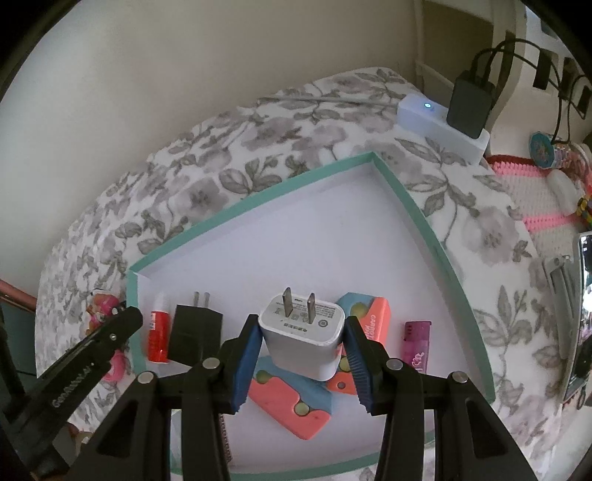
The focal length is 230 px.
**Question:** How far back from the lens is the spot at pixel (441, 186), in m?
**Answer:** 0.184 m

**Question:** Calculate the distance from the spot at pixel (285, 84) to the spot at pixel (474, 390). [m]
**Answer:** 0.474 m

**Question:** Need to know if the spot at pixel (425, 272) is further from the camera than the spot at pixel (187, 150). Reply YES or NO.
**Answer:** NO

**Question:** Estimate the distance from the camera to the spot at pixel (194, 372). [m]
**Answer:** 0.067 m

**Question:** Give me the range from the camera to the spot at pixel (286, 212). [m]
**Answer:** 0.210 m

